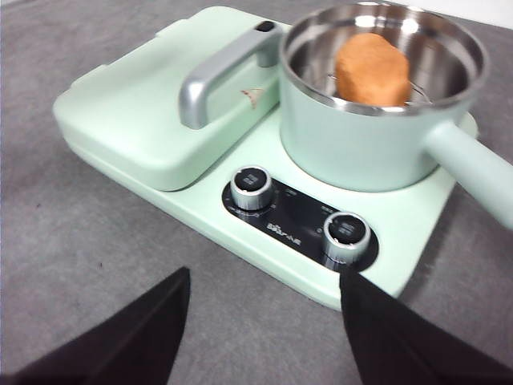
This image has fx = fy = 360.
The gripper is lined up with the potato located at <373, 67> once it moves 0.083 m to the right and 0.060 m up.
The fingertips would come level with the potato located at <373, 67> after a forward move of 0.188 m.
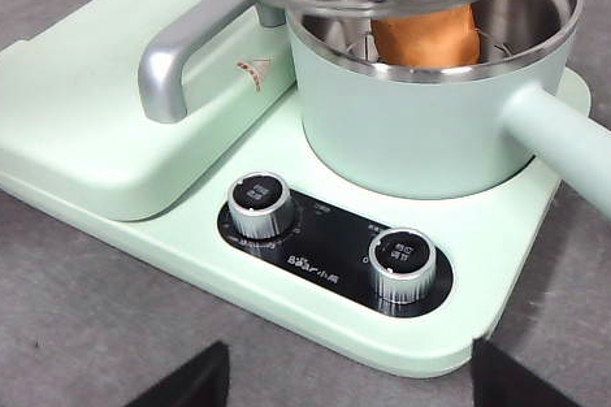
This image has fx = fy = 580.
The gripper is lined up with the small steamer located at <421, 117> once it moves 0.036 m to the right and 0.015 m up.
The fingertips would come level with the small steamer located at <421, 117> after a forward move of 0.180 m.
